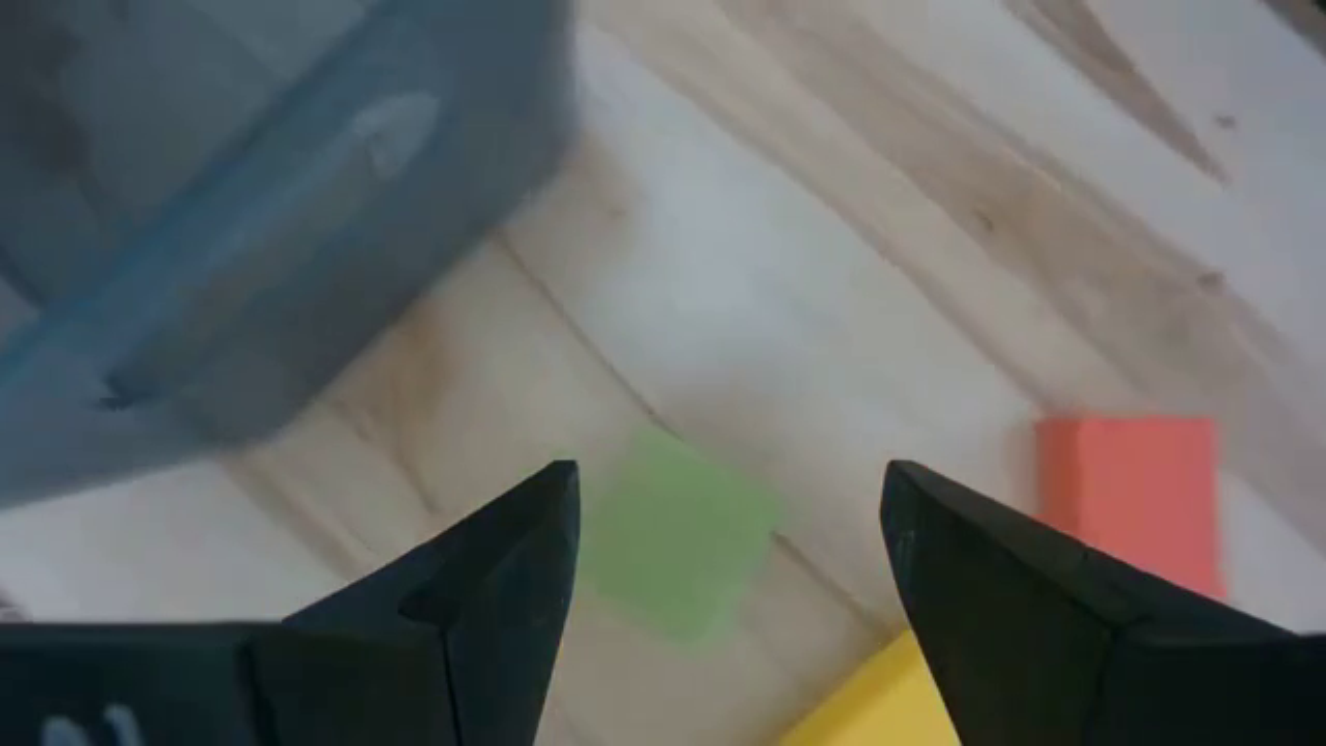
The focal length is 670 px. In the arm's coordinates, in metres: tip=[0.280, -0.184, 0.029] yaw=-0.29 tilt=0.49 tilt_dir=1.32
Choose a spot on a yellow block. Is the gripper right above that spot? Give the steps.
Yellow block: at (896, 699)
Where the gripper would land: (724, 483)
Gap right in the picture ≈ 0.033 m
Gap up in the picture ≈ -0.041 m
Picture right, in the arm's axes = (cos(yaw), sin(yaw)) = (cos(-0.29), sin(-0.29)) = (0.958, -0.286)
Picture up, in the arm's axes = (-sin(yaw), cos(yaw)) = (0.286, 0.958)
Move = gap right × picture right + gap up × picture up = 0.033 × (0.958, -0.286) + (-0.041) × (0.286, 0.958) = (0.020, -0.049) m
Target = tip + move = (0.280, -0.184) + (0.020, -0.049) = (0.300, -0.233) m
Distance to move = √(0.020² + (-0.049)²) = 0.053 m
Lined up (within 0.02 m)? 0.053 ≥ 0.02, so no
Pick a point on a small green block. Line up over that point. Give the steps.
Small green block: at (676, 535)
Where the gripper would land: (724, 483)
Gap right in the picture ≈ -0.010 m
Gap up in the picture ≈ -0.011 m
Picture right, in the arm's axes = (cos(yaw), sin(yaw)) = (cos(-0.29), sin(-0.29)) = (0.958, -0.286)
Picture up, in the arm's axes = (-sin(yaw), cos(yaw)) = (0.286, 0.958)
Move = gap right × picture right + gap up × picture up = -0.010 × (0.958, -0.286) + (-0.011) × (0.286, 0.958) = (-0.013, -0.008) m
Target = tip + move = (0.280, -0.184) + (-0.013, -0.008) = (0.267, -0.192) m
Distance to move = √((-0.013)² + (-0.008)²) = 0.015 m
Already lined up (within 0.02 m)? 0.015 < 0.02, so yes
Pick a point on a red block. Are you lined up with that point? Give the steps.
Red block: at (1132, 500)
Where the gripper would land: (724, 483)
Gap right in the picture ≈ 0.080 m
Gap up in the picture ≈ -0.003 m
Picture right, in the arm's axes = (cos(yaw), sin(yaw)) = (cos(-0.29), sin(-0.29)) = (0.958, -0.286)
Picture up, in the arm's axes = (-sin(yaw), cos(yaw)) = (0.286, 0.958)
Move = gap right × picture right + gap up × picture up = 0.080 × (0.958, -0.286) + (-0.003) × (0.286, 0.958) = (0.076, -0.026) m
Target = tip + move = (0.280, -0.184) + (0.076, -0.026) = (0.356, -0.210) m
Distance to move = √(0.076² + (-0.026)²) = 0.080 m
Lined up (within 0.02 m)? 0.080 ≥ 0.02, so no
